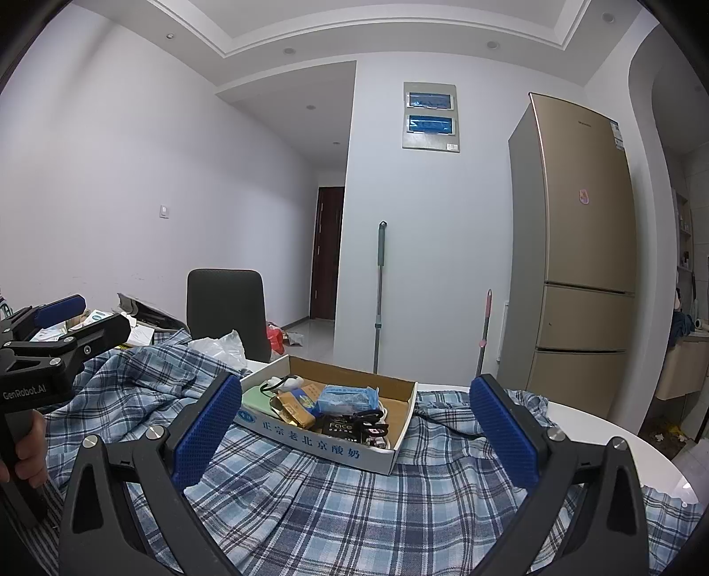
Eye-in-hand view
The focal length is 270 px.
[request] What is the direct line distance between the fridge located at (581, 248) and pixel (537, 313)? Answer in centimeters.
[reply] Somewhere around 31 centimetres.
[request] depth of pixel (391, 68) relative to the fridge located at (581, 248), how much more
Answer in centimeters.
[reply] Close to 56 centimetres.
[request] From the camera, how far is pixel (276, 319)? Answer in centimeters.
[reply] Depth: 339 centimetres.
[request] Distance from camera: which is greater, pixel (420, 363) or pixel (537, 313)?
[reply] Pixel (420, 363) is deeper.
